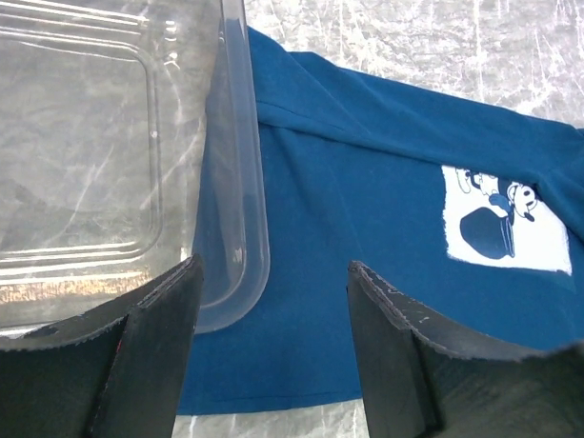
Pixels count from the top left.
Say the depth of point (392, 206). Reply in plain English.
The distance from the camera to point (392, 206) is 376 mm.
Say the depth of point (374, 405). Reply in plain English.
The distance from the camera to point (374, 405) is 104 mm.
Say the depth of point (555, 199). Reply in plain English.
The distance from the camera to point (555, 199) is 447 mm.
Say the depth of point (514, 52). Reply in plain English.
The distance from the camera to point (514, 52) is 517 mm.
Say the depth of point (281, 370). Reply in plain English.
The distance from the camera to point (281, 370) is 298 mm.
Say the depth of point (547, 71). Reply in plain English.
The distance from the camera to point (547, 71) is 531 mm.
